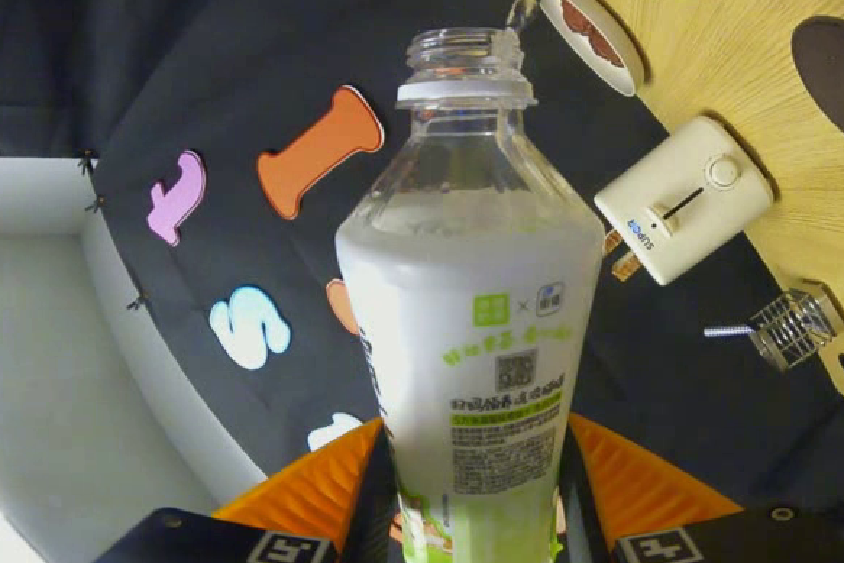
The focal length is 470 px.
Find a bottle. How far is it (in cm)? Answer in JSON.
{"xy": [469, 236], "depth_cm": 8.2}
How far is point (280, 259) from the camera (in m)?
0.867
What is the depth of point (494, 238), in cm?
8.2
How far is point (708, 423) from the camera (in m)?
0.653
